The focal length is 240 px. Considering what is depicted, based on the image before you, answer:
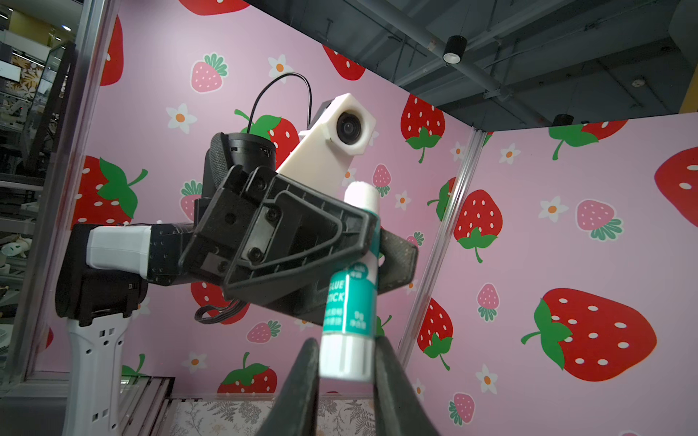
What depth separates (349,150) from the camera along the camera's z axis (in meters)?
0.177

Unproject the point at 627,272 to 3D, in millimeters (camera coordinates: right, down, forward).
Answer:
(528, 102, 452)

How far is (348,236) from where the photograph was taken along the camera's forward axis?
0.335 ft

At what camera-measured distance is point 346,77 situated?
25.93 inches

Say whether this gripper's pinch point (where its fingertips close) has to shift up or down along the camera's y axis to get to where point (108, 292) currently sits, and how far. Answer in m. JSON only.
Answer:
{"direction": "down", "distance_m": 0.055}

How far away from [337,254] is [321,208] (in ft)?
0.109

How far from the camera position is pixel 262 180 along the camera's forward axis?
6.09 inches

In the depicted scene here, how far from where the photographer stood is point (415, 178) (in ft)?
2.574

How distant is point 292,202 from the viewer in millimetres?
140

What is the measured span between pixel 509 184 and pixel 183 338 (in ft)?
3.208

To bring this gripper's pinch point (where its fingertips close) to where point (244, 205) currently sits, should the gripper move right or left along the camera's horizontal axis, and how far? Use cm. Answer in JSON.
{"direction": "left", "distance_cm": 6.3}

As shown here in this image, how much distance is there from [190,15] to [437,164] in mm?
740

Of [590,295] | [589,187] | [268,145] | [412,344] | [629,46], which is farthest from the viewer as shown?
[629,46]

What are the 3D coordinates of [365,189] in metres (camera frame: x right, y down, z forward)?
(0.011, -0.012, 0.124)

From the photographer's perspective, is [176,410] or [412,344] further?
[412,344]

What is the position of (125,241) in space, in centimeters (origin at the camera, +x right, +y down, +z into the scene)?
(-29.8, 3.5, 33.1)

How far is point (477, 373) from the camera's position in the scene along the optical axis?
652mm

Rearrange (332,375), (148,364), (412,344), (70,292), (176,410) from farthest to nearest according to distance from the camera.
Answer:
(412,344)
(148,364)
(176,410)
(70,292)
(332,375)

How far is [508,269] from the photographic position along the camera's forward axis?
2.119 ft

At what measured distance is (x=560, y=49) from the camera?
2139mm

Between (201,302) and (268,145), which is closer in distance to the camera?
(268,145)

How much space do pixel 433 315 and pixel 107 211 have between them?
3.073 feet

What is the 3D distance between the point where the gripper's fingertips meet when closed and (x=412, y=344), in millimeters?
899

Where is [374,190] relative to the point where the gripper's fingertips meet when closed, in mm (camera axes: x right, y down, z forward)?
(15, -62, 30)

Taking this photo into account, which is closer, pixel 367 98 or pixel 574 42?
pixel 367 98

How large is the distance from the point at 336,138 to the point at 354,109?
2.4cm

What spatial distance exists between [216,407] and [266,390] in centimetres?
15.9
